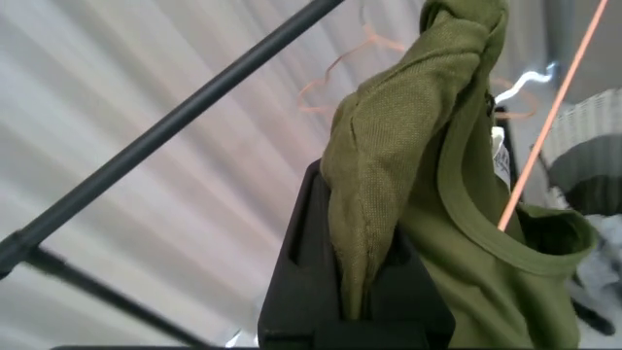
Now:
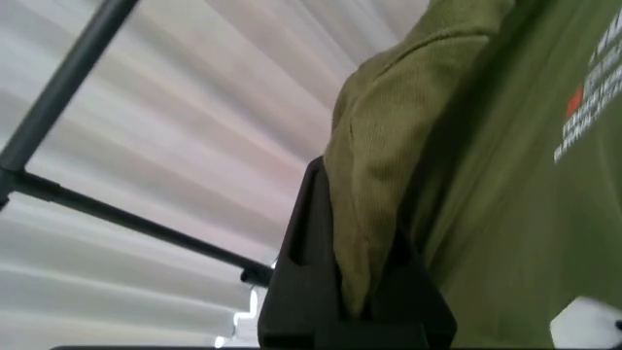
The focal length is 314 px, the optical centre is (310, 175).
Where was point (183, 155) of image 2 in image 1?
[168, 216]
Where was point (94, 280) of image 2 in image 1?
[31, 335]
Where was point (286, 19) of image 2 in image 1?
[292, 114]
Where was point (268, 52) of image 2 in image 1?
[271, 138]
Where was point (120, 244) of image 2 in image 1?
[75, 297]
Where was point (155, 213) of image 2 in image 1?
[123, 270]
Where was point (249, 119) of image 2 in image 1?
[240, 193]
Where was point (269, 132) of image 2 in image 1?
[256, 209]
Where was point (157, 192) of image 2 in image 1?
[132, 250]
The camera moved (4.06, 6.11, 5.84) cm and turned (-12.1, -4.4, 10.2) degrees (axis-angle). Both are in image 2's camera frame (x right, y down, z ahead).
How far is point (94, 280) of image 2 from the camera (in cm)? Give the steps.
Same point in image 1: (31, 335)
Lens distortion: small
With the camera's turn undone = (31, 335) rotated by (12.1, 4.4, -10.2) degrees = (115, 290)
Disparity in x = 115 - 94 = 21 px
Pixels from centre = 115 - 310 = -195 px
Depth = (focal length × move right - pixels from centre × move ahead) / disparity = (314 × 4.06 - (-195) × 5.84) / 21 = (1274.84 - (-1138.8)) / 21 = 2413.64 / 21 = 114.9 cm
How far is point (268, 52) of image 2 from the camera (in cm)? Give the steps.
Same point in image 1: (271, 138)
Lens distortion: small
With the camera's turn undone = (271, 138) rotated by (12.1, 4.4, -10.2) degrees = (282, 75)
Disparity in y = 75 - 52 = 23 px
Pixels from centre = 75 - 175 = -100 px
Depth = (focal length × move down - pixels from centre × move ahead) / disparity = (314 × 6.11 - (-100) × 5.84) / 23 = (1918.54 - (-584)) / 23 = 2502.54 / 23 = 108.8 cm
